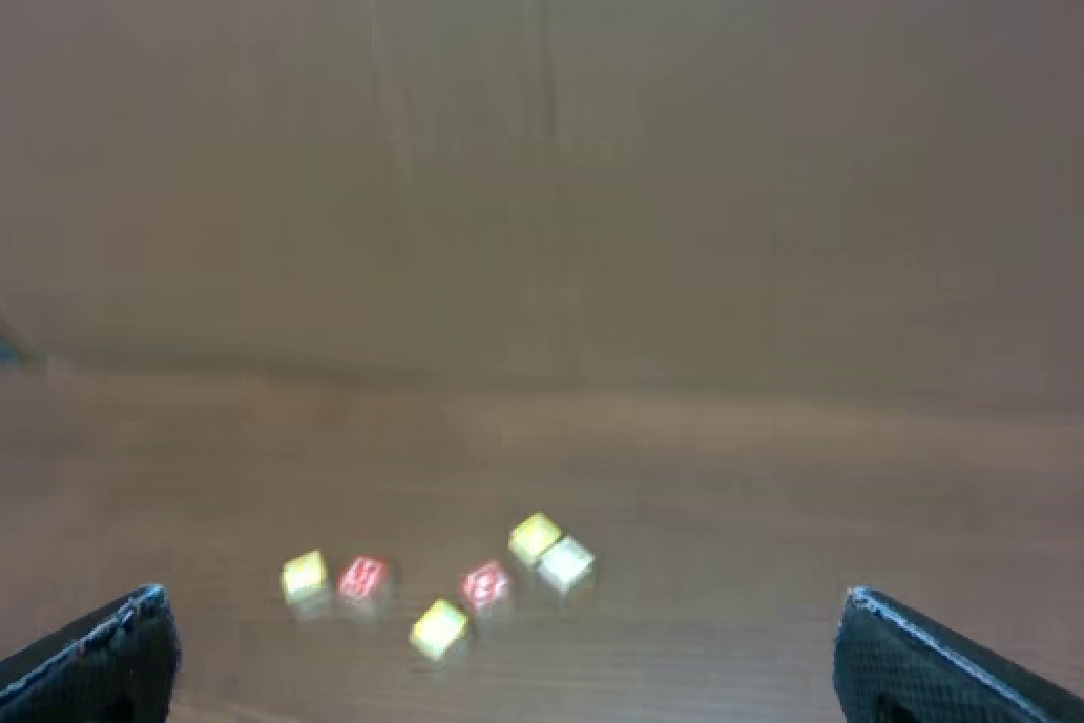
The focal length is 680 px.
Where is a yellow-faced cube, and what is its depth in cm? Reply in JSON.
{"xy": [440, 629], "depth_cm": 48.5}
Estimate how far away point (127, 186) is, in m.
0.709
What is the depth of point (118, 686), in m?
0.081
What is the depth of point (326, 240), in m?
0.682
